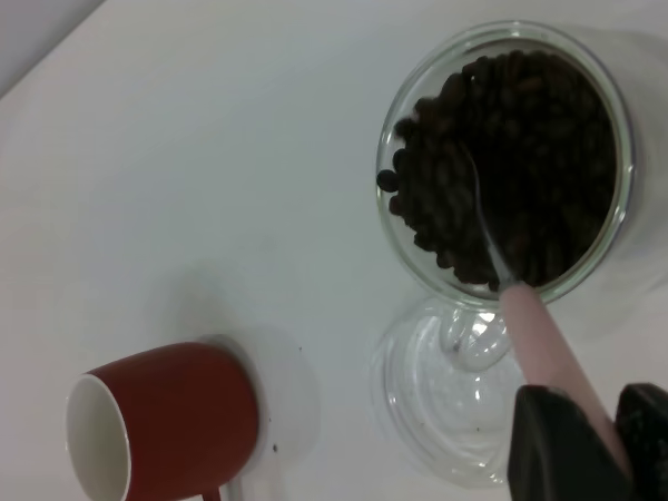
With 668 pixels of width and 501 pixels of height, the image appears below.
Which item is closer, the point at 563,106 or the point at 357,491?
the point at 563,106

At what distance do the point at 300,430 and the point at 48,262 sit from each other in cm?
33.0

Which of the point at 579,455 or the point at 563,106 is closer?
the point at 579,455

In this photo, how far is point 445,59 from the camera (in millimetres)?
223

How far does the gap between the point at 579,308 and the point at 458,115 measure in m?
0.101

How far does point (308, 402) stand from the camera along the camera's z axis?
383mm

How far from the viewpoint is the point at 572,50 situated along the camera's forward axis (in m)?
0.199

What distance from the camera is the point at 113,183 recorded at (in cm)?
51.7

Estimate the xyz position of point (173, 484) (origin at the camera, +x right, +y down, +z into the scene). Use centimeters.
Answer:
(-8.8, 12.8, 37.0)

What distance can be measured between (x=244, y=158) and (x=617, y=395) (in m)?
0.244

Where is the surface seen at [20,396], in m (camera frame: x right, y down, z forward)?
(-0.308, 0.144, 0.666)

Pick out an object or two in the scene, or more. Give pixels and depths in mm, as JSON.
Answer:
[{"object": "coffee beans", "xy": [528, 166], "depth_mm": 214}, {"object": "pink spoon", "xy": [542, 340], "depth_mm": 151}]

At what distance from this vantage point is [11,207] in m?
0.650

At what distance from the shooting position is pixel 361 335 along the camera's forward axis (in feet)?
1.156

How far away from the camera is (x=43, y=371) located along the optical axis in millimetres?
626

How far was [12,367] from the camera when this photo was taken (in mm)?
677

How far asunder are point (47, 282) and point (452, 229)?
48.3cm

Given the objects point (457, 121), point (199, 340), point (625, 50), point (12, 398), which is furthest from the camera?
point (12, 398)
